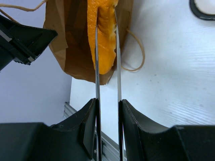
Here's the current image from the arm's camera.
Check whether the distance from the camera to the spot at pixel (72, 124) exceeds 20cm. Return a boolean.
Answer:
false
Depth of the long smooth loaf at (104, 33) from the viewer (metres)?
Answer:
0.164m
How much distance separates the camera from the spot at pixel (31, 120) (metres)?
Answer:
0.625m
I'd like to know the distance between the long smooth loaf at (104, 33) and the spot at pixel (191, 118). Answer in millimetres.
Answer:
179mm
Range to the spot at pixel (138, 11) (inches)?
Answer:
12.2in
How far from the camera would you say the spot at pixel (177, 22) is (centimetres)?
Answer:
22.9cm
